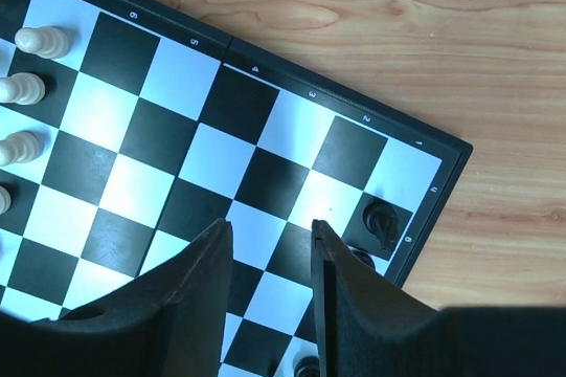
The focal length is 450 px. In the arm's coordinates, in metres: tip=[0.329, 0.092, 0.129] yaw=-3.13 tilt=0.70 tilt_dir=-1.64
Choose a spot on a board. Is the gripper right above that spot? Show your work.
Board: at (196, 132)
Where the gripper would land: (267, 177)
Gap right in the image ≈ -0.037 m
Gap up in the image ≈ 0.025 m
Image right, in the arm's axes = (cos(yaw), sin(yaw)) = (cos(-3.13), sin(-3.13)) = (-1.000, -0.012)
Image up, in the arm's axes = (-sin(yaw), cos(yaw)) = (0.012, -1.000)
Move = gap right · image right + gap up · image up = -0.037 · (-1.000, -0.012) + 0.025 · (0.012, -1.000) = (0.037, -0.025) m
New position = tip + move = (0.329, 0.092) + (0.037, -0.025) = (0.366, 0.067) m
Length of the move = √(0.037² + (-0.025)²) = 0.045 m
Lined up (within 0.02 m)? 0.045 ≥ 0.02, so no
